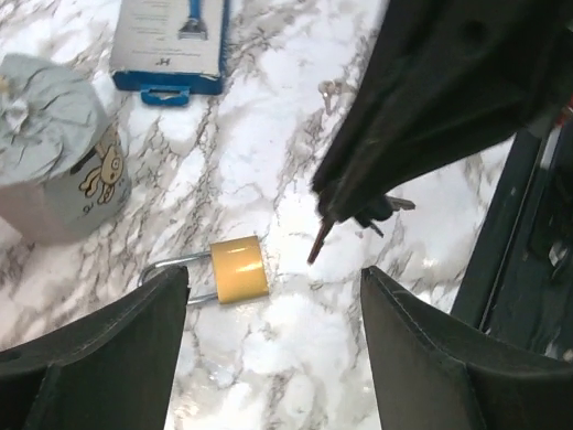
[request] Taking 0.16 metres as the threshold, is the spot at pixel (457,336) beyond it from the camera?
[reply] No
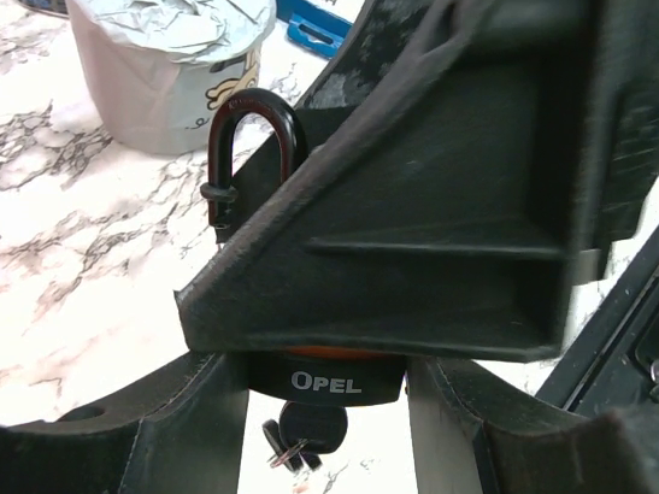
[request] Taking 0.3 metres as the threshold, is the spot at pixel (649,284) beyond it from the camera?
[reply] Yes
